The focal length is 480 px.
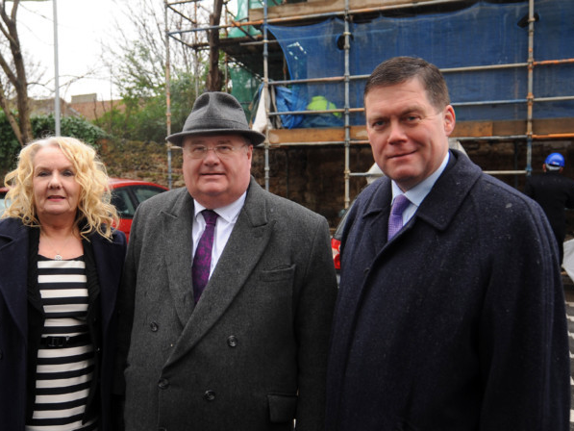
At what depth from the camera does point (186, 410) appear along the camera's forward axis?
5.52ft

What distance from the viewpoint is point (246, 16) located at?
37.6 ft

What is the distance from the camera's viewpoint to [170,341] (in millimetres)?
1738

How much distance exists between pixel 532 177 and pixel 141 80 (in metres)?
15.1

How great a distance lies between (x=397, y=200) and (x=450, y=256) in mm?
343

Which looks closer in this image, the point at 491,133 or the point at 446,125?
the point at 446,125

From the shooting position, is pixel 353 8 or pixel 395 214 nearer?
pixel 395 214

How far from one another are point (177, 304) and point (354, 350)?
26.1 inches

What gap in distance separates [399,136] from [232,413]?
1118 millimetres

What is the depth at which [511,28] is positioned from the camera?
8478mm

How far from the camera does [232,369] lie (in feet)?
5.57

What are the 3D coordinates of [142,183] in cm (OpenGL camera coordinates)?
(-204, 46, -666)

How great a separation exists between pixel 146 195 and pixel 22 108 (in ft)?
20.2

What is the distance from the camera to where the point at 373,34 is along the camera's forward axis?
29.9 feet

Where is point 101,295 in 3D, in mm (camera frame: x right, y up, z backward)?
(-778, -337, -1962)

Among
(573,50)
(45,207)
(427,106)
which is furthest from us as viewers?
(573,50)

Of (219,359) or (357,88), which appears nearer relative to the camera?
(219,359)

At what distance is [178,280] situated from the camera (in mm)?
1801

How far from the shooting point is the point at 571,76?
821cm

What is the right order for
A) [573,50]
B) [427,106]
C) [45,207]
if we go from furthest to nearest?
1. [573,50]
2. [45,207]
3. [427,106]

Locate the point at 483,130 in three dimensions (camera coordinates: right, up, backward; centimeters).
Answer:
(339, 147, -846)

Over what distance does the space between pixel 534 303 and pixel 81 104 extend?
4079cm

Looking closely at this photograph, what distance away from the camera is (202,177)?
6.15ft
